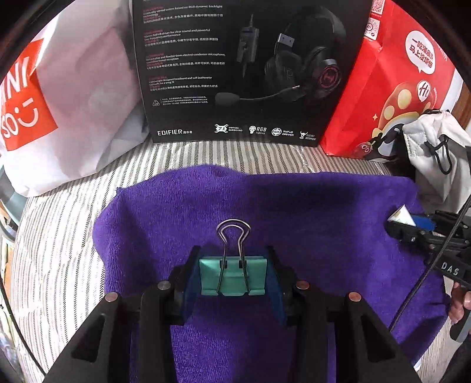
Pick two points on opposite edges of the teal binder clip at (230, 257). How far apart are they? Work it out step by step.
True span: about 3.8 cm
Endpoints: (201, 257), (264, 257)
Apparent span = 264 - 201 = 63 px
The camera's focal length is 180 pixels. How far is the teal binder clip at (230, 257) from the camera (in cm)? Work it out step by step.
Depth = focal length * true span / apparent span = 180 * 3.8 / 63 = 10.9 cm
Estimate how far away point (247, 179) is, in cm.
12.7
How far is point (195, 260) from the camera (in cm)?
9.8
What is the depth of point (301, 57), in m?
0.115
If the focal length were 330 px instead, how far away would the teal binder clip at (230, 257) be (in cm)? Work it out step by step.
Depth = focal length * true span / apparent span = 330 * 3.8 / 63 = 19.9 cm
